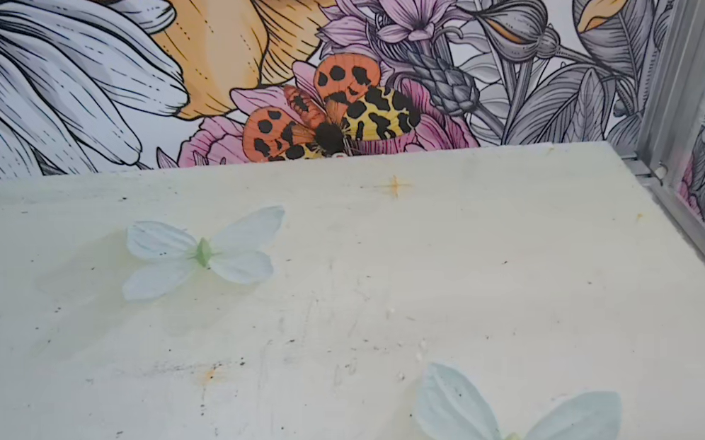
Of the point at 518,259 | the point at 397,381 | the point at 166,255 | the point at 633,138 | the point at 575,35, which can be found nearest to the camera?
the point at 397,381

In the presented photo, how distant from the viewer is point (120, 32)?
16.55 inches

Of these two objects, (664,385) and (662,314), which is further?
(662,314)

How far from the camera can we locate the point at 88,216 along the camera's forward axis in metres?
0.41

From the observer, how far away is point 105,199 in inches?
16.56

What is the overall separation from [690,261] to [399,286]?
20.0 cm

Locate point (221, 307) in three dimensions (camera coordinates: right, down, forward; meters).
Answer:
(-0.075, 0.051, 0.309)

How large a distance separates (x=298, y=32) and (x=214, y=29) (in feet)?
0.20

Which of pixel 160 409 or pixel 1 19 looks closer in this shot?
pixel 160 409

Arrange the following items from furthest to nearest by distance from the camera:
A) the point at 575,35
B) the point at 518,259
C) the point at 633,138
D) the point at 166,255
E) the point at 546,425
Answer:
1. the point at 633,138
2. the point at 575,35
3. the point at 166,255
4. the point at 518,259
5. the point at 546,425

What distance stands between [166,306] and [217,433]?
0.10m

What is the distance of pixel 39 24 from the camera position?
1.377 ft

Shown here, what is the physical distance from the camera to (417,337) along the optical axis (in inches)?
10.49

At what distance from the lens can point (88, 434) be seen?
24.9cm

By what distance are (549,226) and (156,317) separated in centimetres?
26.1

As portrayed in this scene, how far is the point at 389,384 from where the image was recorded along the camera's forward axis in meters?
0.24

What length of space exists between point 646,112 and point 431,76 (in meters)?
0.21

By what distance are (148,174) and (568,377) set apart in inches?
14.35

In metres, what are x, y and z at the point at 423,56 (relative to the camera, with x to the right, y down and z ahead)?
(0.063, -0.125, 0.419)

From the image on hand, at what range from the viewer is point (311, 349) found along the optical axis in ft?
0.89

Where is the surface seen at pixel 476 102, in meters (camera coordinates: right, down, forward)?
(0.114, -0.098, 0.436)

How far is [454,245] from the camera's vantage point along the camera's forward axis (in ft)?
1.07

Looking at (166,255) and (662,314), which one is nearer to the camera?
(662,314)
